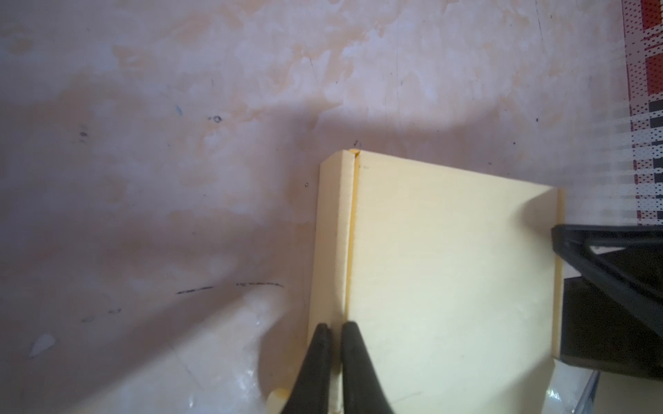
<question>distance from camera to the surface at (170, 121), in mm? Just the number.</question>
<answer>100</answer>
<question>What margin of depth does the surface at (527, 326) have over the surface at (299, 186), in mm? Just the number.</question>
<answer>24</answer>
<question>From the camera's viewpoint, is the surface at (512, 122) closer in than the surface at (352, 334)? Return a boolean.</question>
<answer>false</answer>
<question>the depth at the surface at (92, 250), in mm? Just the number.</question>
<answer>89</answer>
